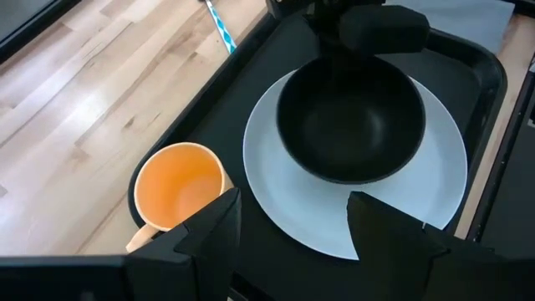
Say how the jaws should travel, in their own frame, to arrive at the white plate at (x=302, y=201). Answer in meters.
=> 0.030 m right, 0.118 m down, 0.203 m forward.
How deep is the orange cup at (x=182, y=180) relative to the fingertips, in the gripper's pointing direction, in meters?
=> Approx. 0.202 m.
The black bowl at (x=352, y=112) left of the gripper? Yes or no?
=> No.
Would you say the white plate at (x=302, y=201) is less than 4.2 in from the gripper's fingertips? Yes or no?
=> No.
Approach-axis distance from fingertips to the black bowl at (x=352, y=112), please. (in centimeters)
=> Approx. 25.3 cm.
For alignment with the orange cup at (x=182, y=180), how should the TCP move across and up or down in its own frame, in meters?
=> 0.117 m left, 0.088 m down.
